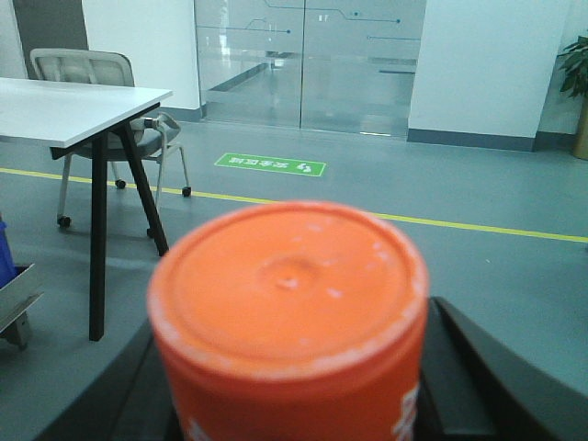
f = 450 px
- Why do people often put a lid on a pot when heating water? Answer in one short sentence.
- A lid keeps the heat in, so the water boils sooner.
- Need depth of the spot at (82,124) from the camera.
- Estimated at 52.5 in.
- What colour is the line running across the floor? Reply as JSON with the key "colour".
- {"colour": "yellow"}
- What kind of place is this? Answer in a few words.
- An indoor office or lab space
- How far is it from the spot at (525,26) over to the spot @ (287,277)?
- Approximately 153.5 in.
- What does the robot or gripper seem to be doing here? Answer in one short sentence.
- It seems to be holding a rounded object up close to the camera.
